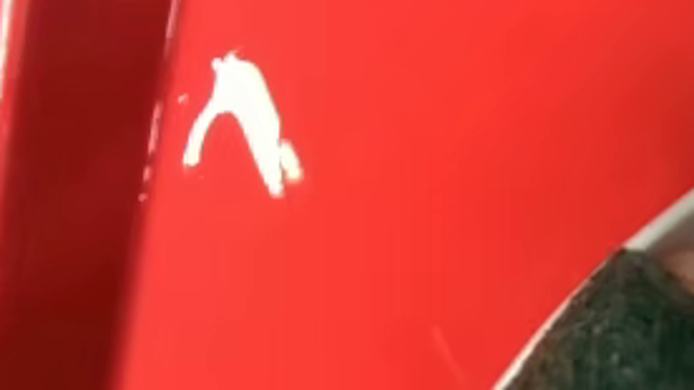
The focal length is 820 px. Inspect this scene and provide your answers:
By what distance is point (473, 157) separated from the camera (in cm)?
10.2

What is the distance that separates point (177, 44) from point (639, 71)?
0.188 feet

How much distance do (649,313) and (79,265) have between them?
71 mm

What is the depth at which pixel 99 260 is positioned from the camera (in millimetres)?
110

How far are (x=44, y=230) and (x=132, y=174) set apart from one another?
0.012m

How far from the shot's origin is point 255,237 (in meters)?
0.109

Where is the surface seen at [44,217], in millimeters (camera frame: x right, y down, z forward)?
(-34, 3, 105)

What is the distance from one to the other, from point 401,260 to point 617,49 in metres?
0.037

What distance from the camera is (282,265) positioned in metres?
0.109

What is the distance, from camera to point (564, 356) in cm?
6.7

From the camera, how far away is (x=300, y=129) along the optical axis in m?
0.107

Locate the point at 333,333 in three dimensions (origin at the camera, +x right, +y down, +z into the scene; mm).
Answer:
(-2, 18, 107)

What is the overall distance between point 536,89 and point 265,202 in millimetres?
37

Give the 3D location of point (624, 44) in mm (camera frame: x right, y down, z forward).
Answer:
(33, -19, 97)

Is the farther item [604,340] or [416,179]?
[416,179]

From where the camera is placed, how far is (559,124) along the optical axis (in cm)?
9.9

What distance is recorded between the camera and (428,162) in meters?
0.103

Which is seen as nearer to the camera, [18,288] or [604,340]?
[604,340]

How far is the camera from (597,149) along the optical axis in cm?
9.8

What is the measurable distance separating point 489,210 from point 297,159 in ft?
0.082
